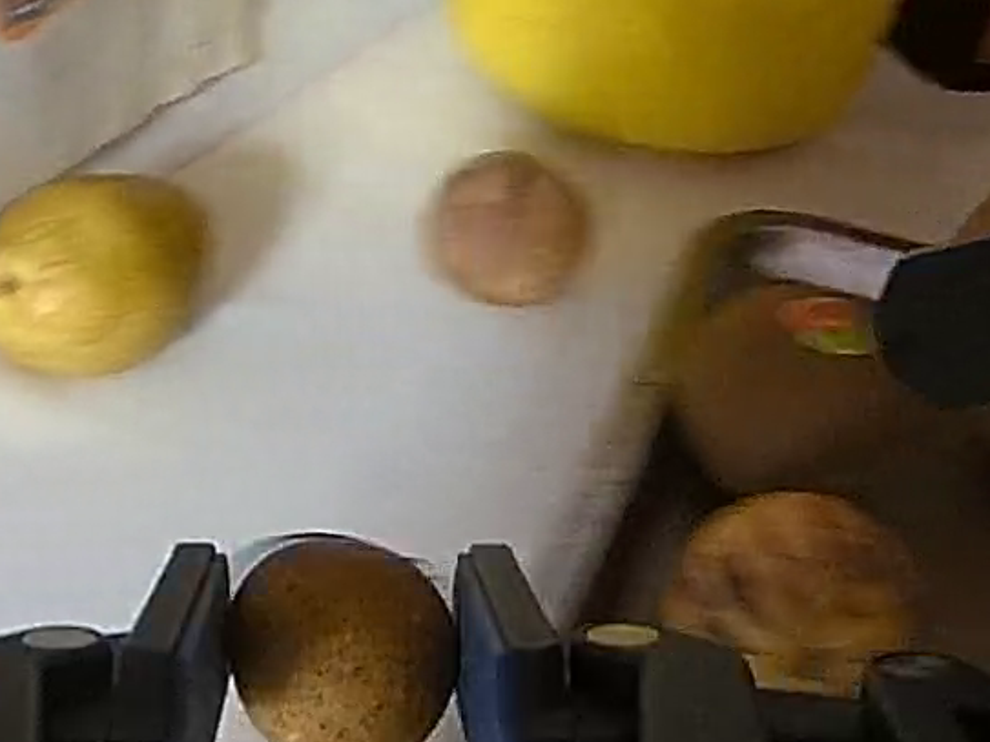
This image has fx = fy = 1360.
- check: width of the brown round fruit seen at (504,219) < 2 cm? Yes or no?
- no
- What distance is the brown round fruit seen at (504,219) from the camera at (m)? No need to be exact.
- 0.39 m
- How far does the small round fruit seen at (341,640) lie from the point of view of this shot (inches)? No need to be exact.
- 5 in
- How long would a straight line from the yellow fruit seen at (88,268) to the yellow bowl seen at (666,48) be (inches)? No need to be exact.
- 8 in
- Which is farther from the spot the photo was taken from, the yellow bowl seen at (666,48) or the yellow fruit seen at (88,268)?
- the yellow bowl
